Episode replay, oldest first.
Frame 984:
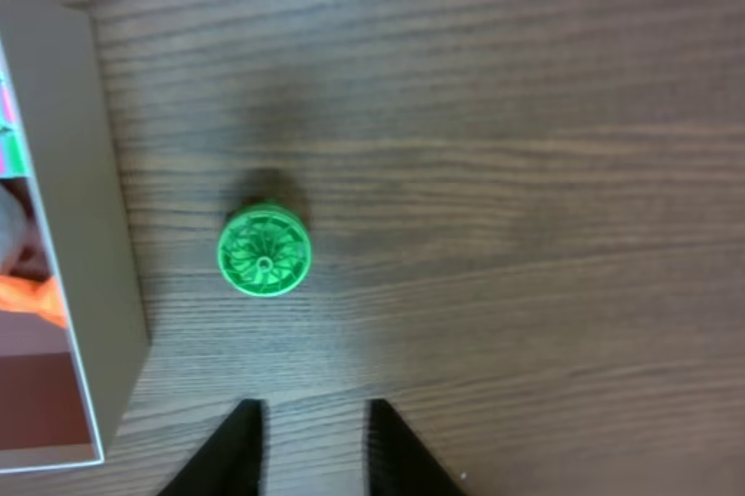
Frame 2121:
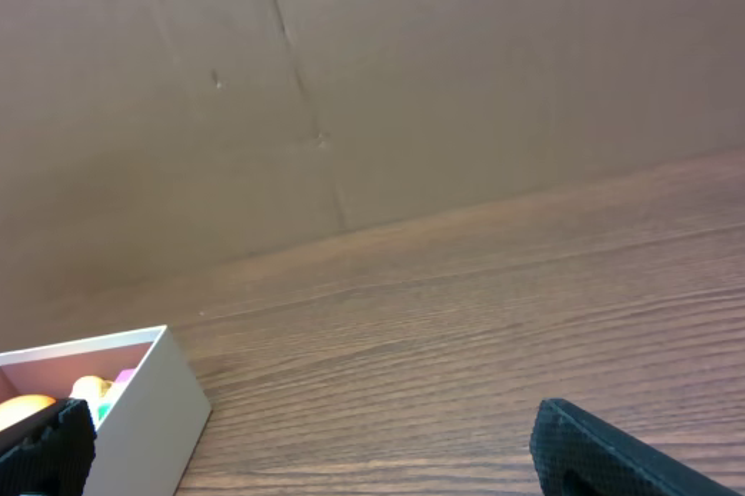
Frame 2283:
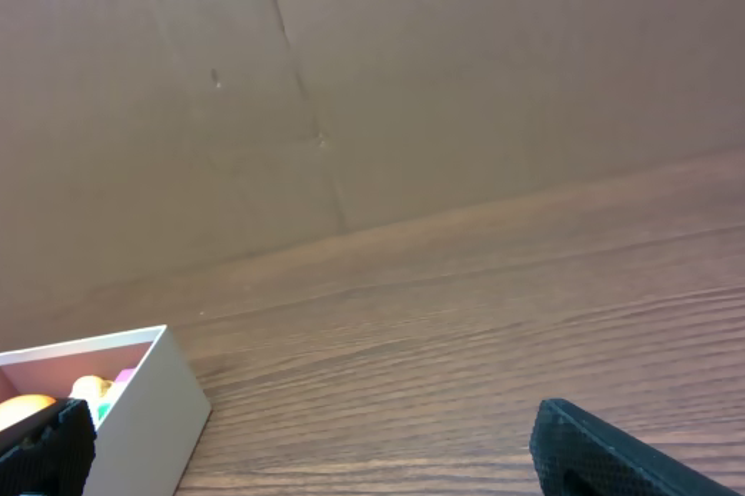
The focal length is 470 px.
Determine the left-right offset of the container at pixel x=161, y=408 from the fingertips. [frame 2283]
0.105 m to the left
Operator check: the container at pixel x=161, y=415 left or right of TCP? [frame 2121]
Left
